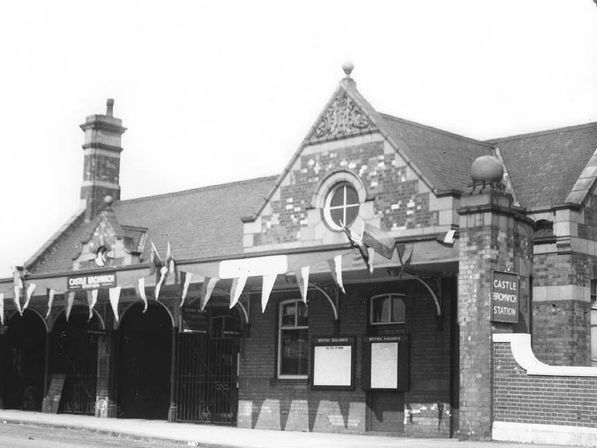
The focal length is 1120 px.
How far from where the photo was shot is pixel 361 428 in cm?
2368

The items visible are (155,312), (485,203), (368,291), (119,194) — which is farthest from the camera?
(119,194)

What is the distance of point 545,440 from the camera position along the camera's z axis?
62.7 ft

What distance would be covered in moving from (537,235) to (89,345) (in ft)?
47.6

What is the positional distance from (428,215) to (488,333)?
3761 mm

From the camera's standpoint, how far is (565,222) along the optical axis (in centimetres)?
2247

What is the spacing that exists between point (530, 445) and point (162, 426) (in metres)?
9.50

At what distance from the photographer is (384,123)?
2426 centimetres

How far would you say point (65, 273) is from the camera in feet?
94.9

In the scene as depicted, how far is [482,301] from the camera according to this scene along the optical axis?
20085 mm

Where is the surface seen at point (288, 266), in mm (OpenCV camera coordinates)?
(-210, 895, 23213)

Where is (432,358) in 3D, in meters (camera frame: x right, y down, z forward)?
(2.74, 2.74, 22.76)

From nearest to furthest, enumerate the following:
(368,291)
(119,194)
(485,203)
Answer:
(485,203) < (368,291) < (119,194)

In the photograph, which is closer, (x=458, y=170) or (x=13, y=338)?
(x=458, y=170)

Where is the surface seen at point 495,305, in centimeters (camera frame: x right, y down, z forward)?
(353, 146, 2004)

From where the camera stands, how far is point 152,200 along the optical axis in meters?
35.5

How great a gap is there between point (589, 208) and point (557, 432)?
5859mm

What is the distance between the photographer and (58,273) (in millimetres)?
29080

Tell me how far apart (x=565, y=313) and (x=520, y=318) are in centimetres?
103

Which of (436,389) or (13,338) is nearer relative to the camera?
(436,389)

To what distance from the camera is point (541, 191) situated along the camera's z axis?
954 inches

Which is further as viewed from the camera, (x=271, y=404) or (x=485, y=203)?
(x=271, y=404)

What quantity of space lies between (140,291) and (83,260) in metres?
6.79
